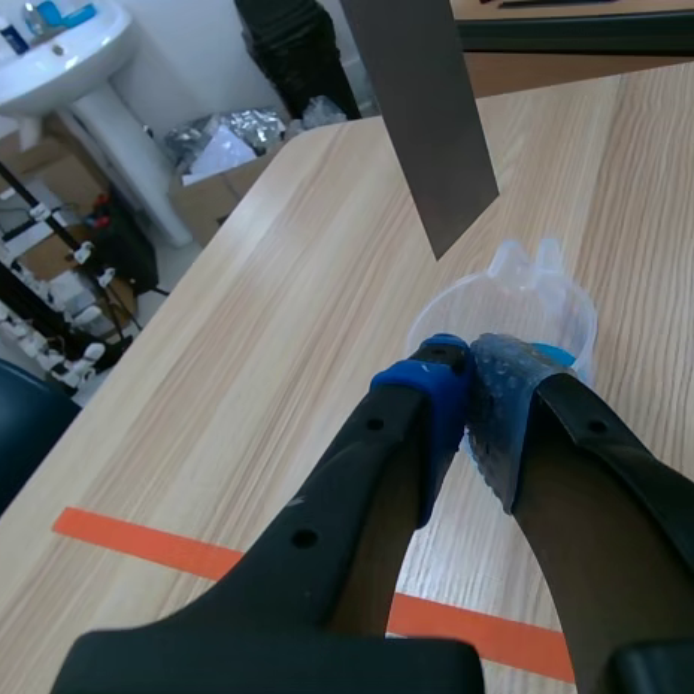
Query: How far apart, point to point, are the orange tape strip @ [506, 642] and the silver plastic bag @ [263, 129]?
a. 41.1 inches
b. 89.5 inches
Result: b. 89.5 inches
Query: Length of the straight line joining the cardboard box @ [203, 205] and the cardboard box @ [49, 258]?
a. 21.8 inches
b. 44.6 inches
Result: a. 21.8 inches
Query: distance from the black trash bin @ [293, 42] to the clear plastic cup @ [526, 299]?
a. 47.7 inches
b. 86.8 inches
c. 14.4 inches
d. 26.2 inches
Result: b. 86.8 inches
